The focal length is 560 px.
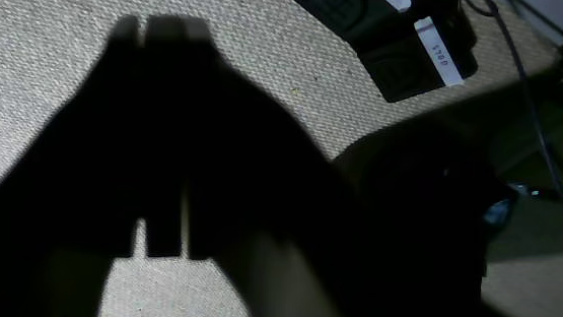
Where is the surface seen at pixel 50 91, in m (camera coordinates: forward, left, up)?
(0.705, 0.311, 0.088)

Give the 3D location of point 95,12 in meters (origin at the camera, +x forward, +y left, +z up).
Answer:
(0.627, 0.221, 0.174)

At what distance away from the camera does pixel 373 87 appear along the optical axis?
77.3 centimetres

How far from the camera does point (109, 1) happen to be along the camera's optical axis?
24.32 inches

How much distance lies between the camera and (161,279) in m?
1.014

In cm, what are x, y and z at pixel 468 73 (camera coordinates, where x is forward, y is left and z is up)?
(69.4, -21.2, 10.2)

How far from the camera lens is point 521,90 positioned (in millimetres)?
795

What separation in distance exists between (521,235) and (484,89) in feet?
1.056

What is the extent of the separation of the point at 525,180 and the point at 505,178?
0.028 m

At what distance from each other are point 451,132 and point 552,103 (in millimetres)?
135

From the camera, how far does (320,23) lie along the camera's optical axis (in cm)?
67.8

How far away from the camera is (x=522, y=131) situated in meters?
0.803

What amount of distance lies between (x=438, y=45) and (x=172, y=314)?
725 millimetres

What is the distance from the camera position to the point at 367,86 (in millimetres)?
768

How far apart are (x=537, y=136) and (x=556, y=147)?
4.7 centimetres

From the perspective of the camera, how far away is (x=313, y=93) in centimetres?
76.5

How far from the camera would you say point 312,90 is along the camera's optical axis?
0.762 metres
